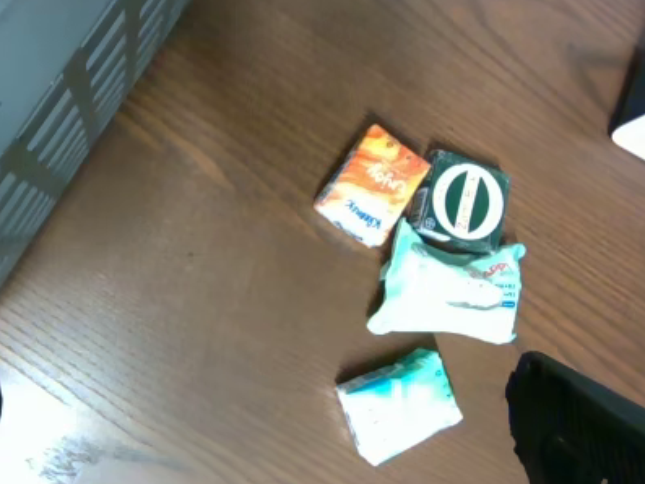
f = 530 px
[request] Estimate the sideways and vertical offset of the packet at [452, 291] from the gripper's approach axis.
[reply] right by 0.141 m; down by 0.147 m
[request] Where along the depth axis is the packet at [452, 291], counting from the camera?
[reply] 0.365 m
